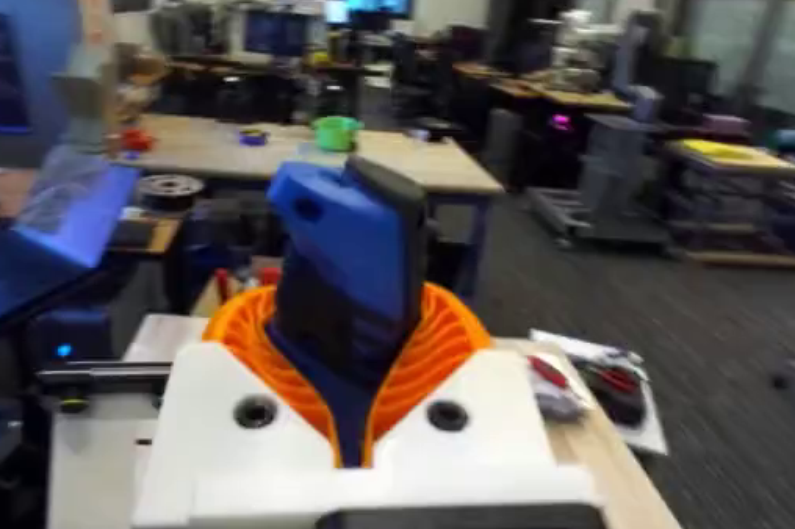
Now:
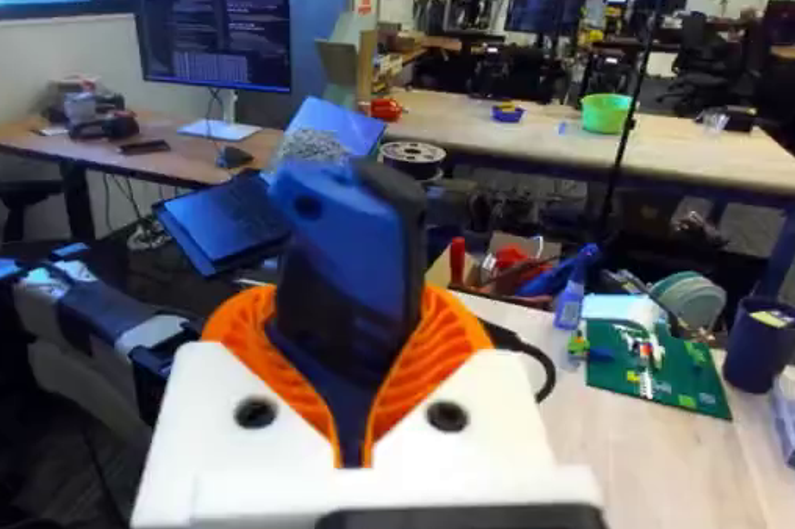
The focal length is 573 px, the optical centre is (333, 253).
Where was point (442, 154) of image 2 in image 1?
[198, 185]
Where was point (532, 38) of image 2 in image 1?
[269, 57]
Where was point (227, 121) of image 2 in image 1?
out of view
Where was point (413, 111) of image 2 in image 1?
[164, 140]
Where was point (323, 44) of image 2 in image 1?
[59, 78]
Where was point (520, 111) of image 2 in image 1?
[264, 135]
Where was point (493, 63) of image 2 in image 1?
[235, 92]
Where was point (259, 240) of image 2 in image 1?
[24, 299]
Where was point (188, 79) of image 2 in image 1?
out of view
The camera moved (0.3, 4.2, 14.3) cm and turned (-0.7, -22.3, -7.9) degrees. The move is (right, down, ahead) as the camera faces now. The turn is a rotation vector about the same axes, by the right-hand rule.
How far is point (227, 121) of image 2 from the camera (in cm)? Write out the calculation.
In image 1: out of view, so can't triangulate
Depth: about 207.5 cm
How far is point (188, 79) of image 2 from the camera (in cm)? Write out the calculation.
In image 1: out of view, so can't triangulate
Depth: about 196.7 cm
